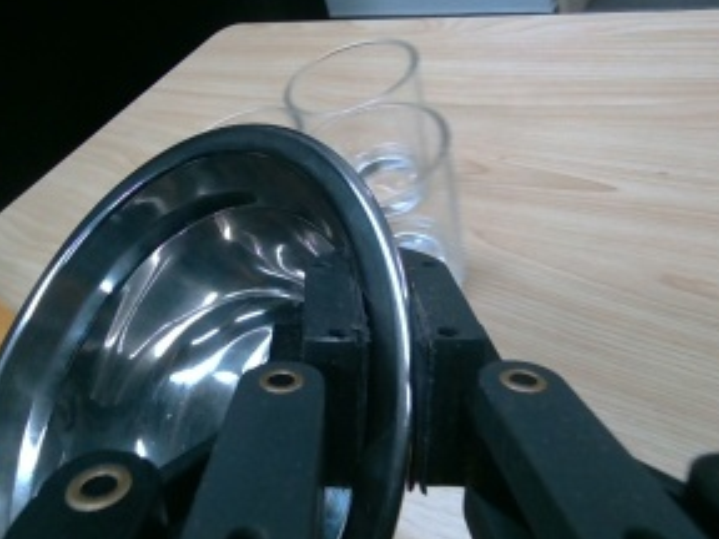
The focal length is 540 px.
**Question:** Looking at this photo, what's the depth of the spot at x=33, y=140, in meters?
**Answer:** About 1.276 m.

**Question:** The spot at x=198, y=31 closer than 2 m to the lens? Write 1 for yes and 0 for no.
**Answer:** 1

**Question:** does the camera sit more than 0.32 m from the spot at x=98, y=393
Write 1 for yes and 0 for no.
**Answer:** 0

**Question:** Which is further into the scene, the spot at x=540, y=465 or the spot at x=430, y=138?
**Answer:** The spot at x=430, y=138 is further.

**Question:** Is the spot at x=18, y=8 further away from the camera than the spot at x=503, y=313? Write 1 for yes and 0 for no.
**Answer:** 1

